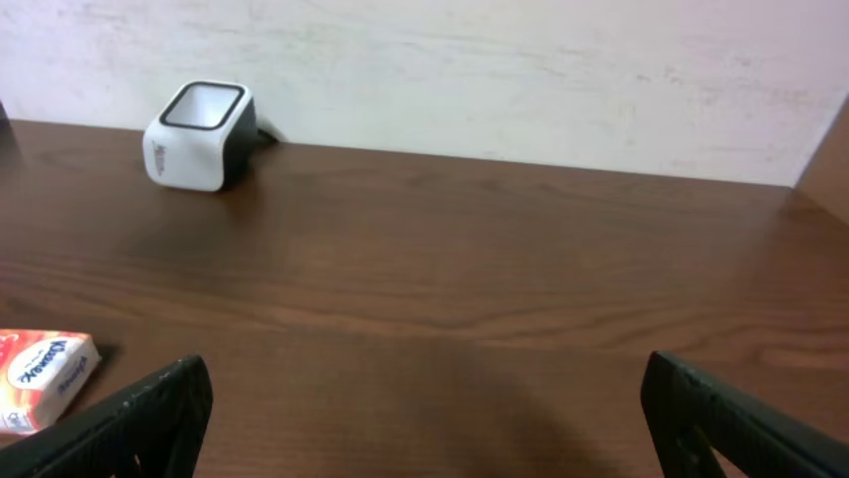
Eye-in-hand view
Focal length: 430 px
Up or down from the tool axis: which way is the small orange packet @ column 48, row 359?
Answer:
down
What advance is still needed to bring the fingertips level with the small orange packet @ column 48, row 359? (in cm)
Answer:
11.5
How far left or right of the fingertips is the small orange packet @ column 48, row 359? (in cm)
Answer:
left 20.9
